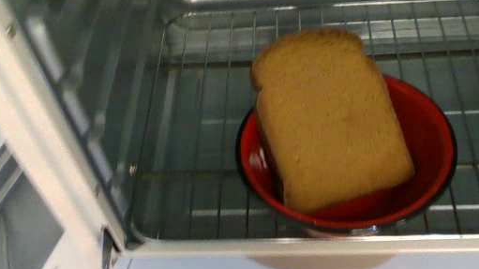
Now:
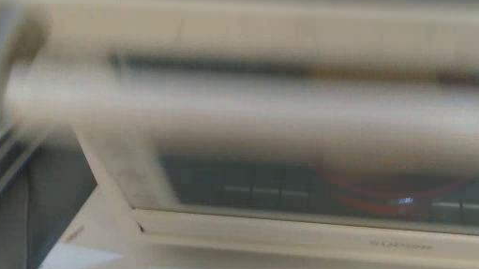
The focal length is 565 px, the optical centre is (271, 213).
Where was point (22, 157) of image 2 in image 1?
out of view
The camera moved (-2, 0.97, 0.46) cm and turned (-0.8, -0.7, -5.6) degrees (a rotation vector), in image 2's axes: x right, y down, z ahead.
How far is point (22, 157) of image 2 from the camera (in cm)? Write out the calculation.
In image 1: out of view, so can't triangulate
Estimated depth: about 65.5 cm
